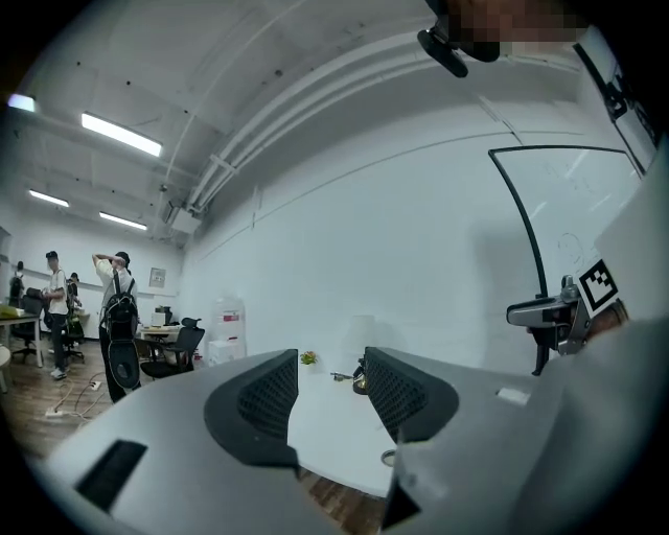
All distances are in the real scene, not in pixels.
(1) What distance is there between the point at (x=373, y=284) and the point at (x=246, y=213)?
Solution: Straight-line distance, the point at (x=373, y=284) to the point at (x=246, y=213): 180 cm.
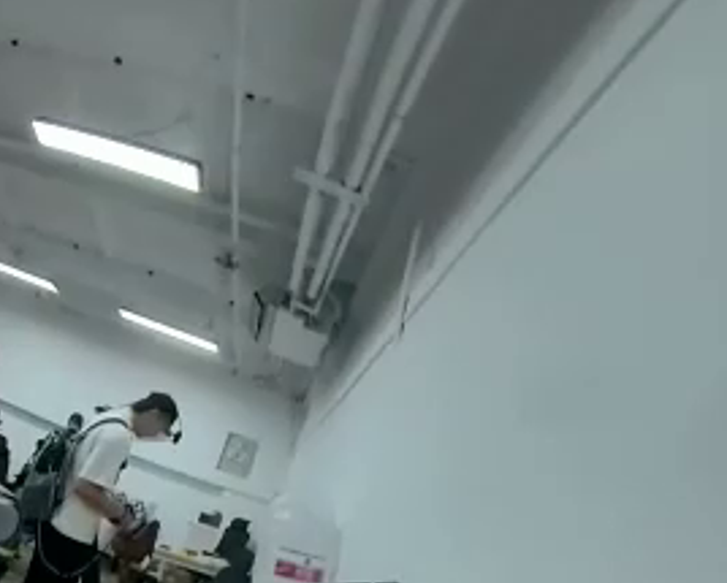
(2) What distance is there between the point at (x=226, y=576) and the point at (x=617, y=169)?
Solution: Straight-line distance, the point at (x=226, y=576) to the point at (x=617, y=169): 261 cm.
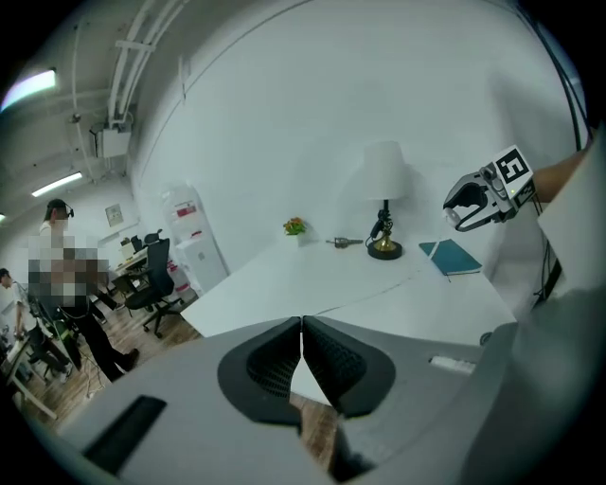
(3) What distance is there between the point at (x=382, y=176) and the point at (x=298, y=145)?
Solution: Straight-line distance, the point at (x=382, y=176) to the point at (x=298, y=145): 41 cm.
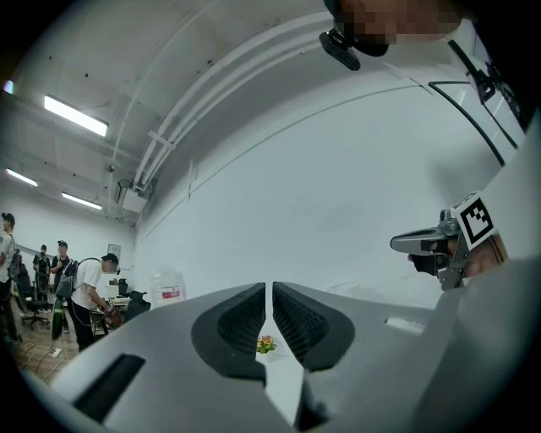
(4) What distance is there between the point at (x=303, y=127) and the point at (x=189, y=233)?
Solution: Straight-line distance, the point at (x=303, y=127) to the point at (x=189, y=233): 132 cm.
